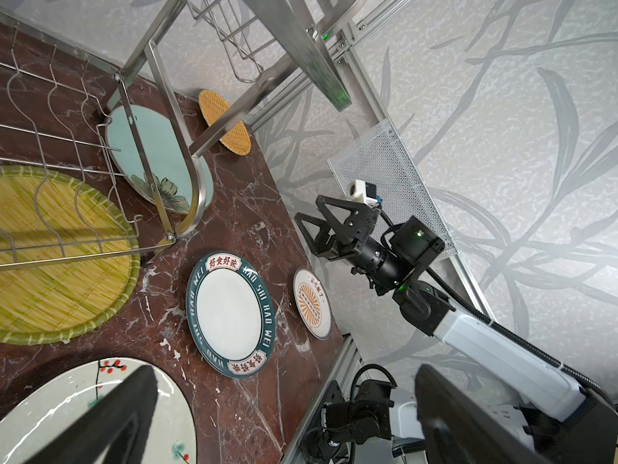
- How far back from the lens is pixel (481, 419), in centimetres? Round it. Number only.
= 7
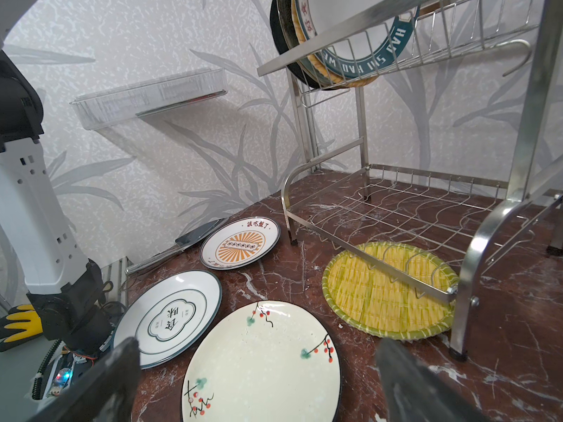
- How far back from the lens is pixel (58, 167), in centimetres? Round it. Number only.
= 54
